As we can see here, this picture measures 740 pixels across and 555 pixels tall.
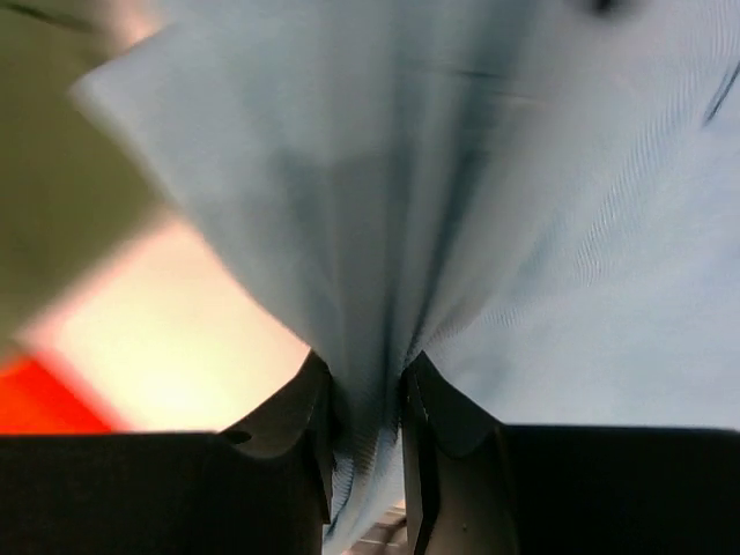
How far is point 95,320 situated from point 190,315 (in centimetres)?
9.0

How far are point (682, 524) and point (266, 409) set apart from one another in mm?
73

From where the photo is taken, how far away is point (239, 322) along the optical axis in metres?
0.29

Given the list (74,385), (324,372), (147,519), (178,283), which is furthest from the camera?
(74,385)

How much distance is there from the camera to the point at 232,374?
324 mm

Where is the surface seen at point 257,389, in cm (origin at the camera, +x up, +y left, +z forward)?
(-7.6, 8.7, 32.6)

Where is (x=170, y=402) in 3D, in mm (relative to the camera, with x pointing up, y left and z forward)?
(-98, 170, 370)

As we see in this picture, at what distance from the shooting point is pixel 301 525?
0.194 feet

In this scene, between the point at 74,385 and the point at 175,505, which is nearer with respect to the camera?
the point at 175,505

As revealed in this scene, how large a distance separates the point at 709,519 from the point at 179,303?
0.31 metres

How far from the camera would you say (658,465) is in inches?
1.28

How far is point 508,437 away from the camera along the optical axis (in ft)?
0.12

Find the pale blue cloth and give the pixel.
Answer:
(520, 230)

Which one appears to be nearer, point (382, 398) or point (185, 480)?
point (185, 480)

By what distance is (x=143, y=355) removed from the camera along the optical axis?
34.1cm

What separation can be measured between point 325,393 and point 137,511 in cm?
7.0

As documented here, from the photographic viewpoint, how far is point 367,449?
0.12 metres

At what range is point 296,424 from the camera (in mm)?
79
